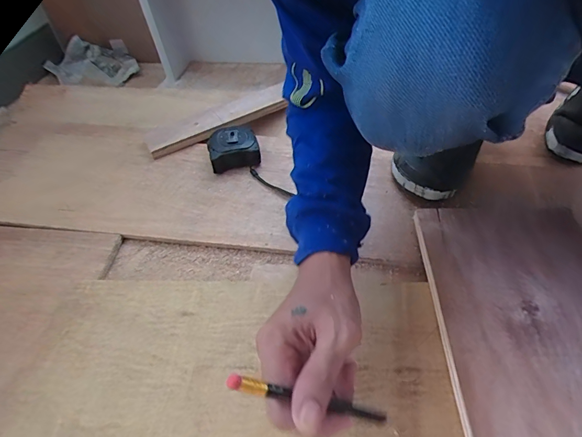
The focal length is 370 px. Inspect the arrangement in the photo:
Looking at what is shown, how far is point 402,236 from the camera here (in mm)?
532

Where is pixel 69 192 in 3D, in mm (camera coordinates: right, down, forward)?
(-357, -42, 599)

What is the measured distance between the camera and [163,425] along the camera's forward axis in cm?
36.7

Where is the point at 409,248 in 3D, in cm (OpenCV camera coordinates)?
(16.6, 4.1, 51.8)

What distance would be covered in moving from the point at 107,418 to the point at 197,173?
38.4 cm

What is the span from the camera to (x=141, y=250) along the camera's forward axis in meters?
0.55

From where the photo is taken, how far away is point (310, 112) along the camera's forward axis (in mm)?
398

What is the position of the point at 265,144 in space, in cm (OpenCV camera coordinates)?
(-4.8, -13.6, 68.6)

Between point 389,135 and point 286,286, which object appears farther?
point 286,286

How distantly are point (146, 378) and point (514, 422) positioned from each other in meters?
0.36

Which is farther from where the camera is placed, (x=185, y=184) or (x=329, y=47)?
(x=185, y=184)

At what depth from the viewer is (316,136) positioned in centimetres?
38.6

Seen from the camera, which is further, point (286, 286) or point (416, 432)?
point (286, 286)

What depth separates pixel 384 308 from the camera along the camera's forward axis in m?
0.44

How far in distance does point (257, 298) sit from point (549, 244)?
369mm

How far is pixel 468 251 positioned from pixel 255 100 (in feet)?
1.64

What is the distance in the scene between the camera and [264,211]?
572 millimetres

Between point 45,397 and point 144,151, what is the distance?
420mm

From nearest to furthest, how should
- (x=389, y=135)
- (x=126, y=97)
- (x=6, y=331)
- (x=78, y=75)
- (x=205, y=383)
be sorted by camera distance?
1. (x=389, y=135)
2. (x=205, y=383)
3. (x=6, y=331)
4. (x=126, y=97)
5. (x=78, y=75)

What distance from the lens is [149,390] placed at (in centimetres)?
39.0

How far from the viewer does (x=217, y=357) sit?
0.41 m

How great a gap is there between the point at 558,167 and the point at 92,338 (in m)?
0.73

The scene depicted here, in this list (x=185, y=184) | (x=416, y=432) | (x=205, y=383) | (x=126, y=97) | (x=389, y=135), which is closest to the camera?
(x=389, y=135)
